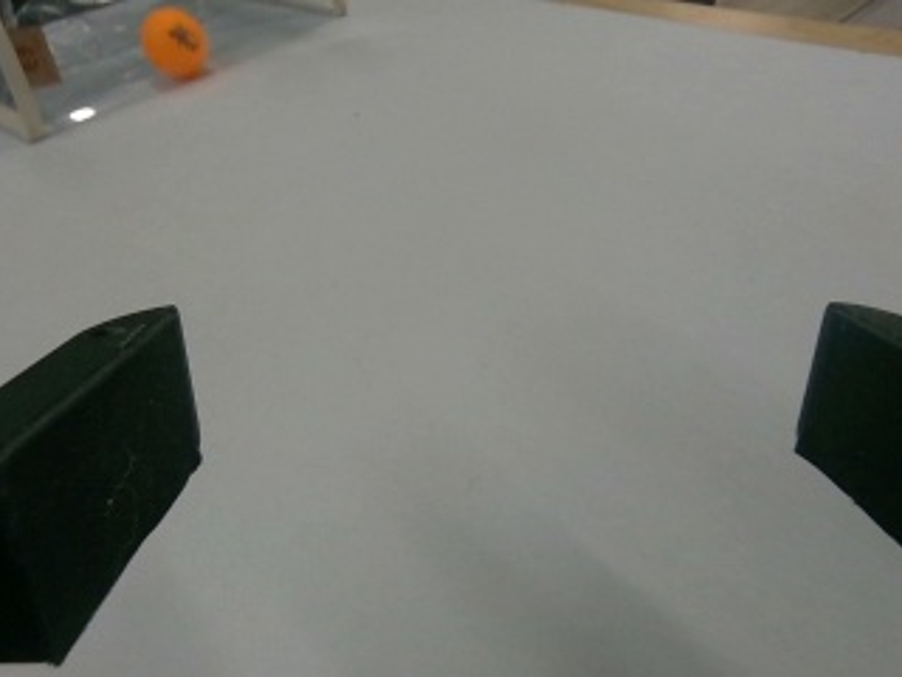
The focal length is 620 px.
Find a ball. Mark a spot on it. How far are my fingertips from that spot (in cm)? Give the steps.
Where the fingertips would meet: pixel (501, 373), depth ≈ 11.2 cm
Ball: pixel (173, 40), depth ≈ 39.1 cm
Forward = object depth - fingertip depth = 39.1 - 11.2 = 27.9 cm
Right of the fingertips ≈ -18.8 cm
Down from the fingertips ≈ -19.7 cm
Straight-line distance = sqrt(forward^2 + right^2 + down^2) = sqrt(27.9^2 + (-18.8)^2 + (-19.7)^2) = 39.0 cm
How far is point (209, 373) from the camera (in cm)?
20.0
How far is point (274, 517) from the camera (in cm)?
15.9
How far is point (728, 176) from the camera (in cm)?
25.3
